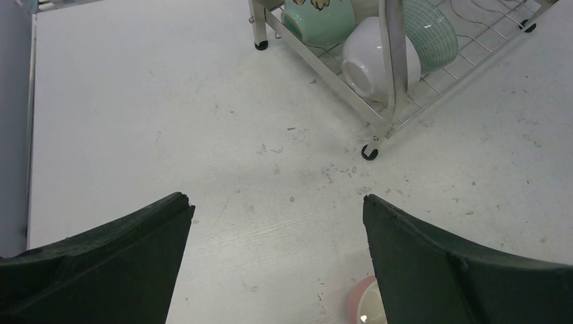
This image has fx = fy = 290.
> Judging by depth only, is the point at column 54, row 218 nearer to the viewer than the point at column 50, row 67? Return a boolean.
true
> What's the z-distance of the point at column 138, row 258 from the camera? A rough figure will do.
10 cm
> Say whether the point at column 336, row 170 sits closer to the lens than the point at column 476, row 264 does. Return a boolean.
false
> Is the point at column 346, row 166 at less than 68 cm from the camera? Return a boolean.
true
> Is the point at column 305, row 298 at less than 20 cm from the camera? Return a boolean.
false
